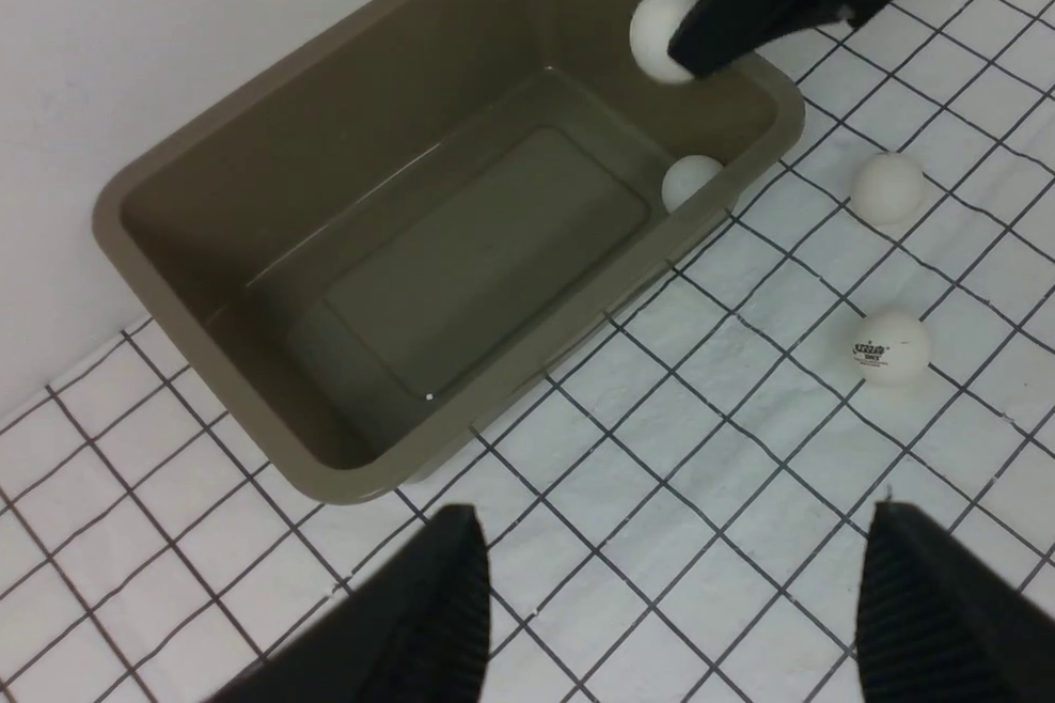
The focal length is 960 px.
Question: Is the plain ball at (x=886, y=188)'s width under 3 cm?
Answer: no

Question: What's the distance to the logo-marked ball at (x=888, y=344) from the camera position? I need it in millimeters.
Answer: 474 mm

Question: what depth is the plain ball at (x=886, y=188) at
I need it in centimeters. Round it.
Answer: 54 cm

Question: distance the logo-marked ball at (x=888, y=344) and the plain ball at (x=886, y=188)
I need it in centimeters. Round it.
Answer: 11 cm

